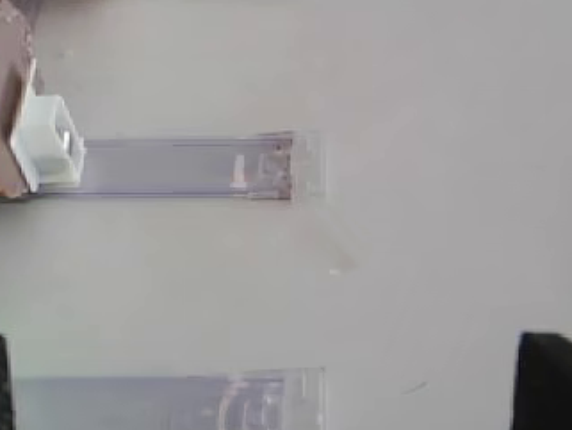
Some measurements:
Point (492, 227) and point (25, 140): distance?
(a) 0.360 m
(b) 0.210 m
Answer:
(b)
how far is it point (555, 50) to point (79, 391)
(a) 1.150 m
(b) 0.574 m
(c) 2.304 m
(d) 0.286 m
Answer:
(d)
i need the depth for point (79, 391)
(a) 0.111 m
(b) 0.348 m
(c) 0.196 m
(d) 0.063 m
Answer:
(b)
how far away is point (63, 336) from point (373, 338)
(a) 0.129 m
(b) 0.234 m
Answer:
(a)
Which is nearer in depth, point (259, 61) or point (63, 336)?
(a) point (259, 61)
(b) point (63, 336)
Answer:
(b)
